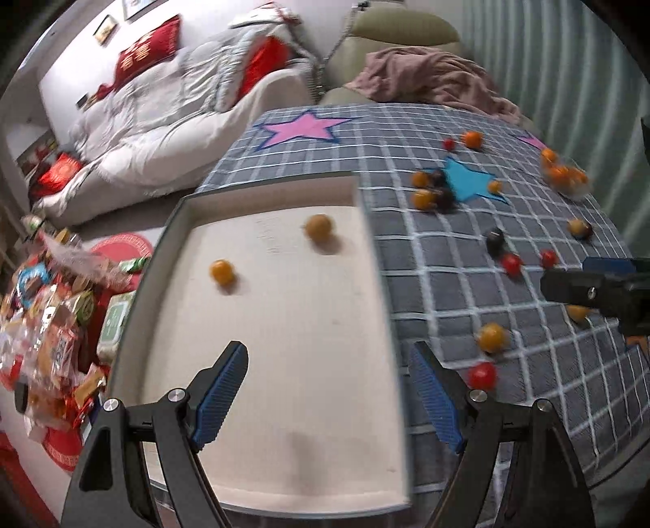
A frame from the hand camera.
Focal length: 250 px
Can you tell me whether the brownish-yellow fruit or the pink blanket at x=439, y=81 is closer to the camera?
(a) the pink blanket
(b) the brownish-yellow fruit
b
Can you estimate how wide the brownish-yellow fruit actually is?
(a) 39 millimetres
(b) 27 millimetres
b
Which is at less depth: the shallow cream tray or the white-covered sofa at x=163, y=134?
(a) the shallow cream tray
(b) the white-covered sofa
a
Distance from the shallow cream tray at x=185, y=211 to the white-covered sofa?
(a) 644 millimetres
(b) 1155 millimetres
b
